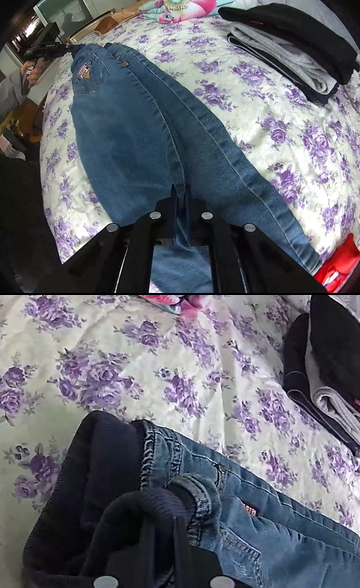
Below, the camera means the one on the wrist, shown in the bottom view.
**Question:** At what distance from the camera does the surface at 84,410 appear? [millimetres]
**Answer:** 230 millimetres

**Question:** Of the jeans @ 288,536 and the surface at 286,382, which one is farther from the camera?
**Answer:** The surface at 286,382

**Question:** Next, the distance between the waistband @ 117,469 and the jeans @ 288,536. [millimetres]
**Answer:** 206 millimetres

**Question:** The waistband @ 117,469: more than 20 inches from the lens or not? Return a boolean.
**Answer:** False

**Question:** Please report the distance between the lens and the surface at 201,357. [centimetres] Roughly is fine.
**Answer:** 35 centimetres

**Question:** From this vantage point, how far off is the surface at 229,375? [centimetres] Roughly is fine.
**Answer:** 37 centimetres

